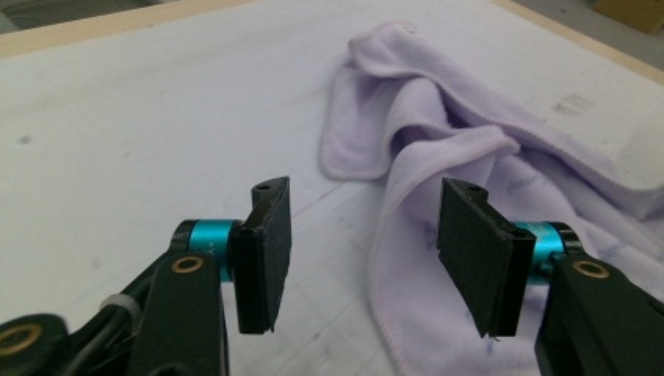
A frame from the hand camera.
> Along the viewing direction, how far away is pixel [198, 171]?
The depth is 202 mm.
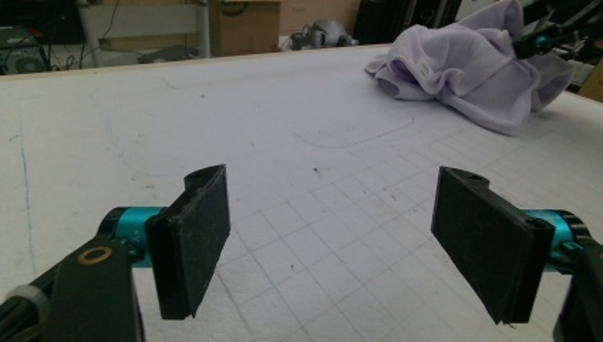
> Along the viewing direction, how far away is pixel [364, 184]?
The depth is 225 mm.
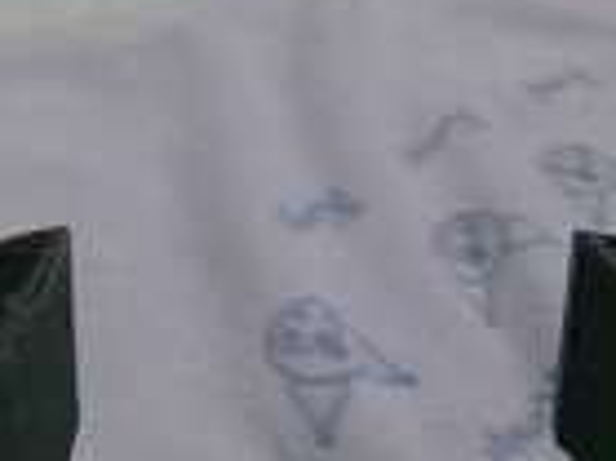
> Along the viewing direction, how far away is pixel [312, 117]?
The depth is 236 mm.
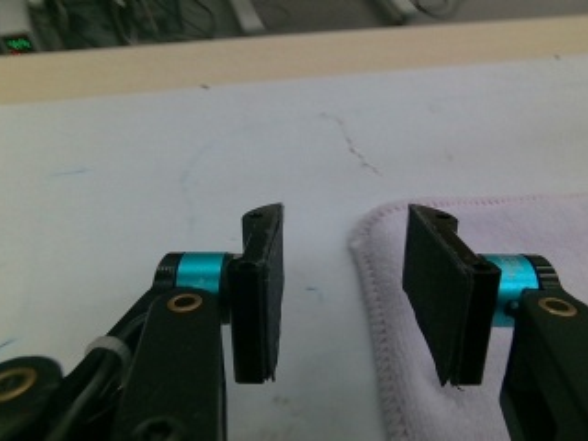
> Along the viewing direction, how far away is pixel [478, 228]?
The depth is 149 mm.
